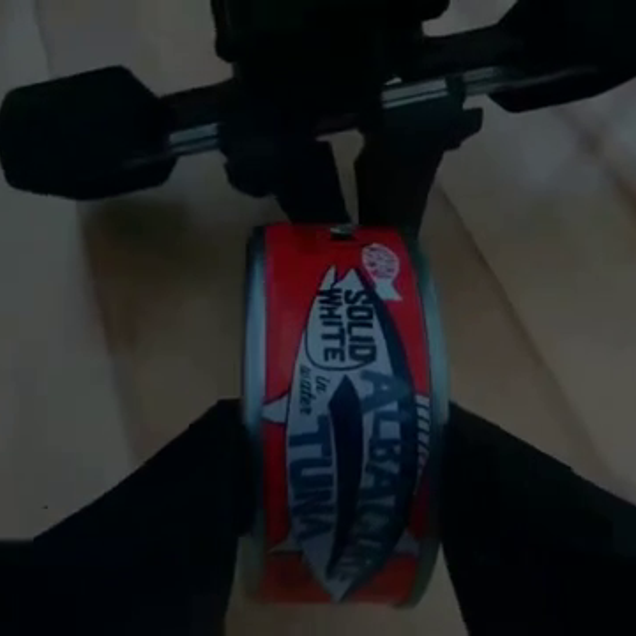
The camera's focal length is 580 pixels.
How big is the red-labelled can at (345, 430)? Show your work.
Actual span ~ 6.5 cm
Endpoints: (344, 601), (347, 226)
Apparent span = sqrt((347 - 344)**2 + (601 - 226)**2) = 375 px
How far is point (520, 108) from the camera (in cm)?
19.6
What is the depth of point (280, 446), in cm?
8.8
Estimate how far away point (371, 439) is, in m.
0.09
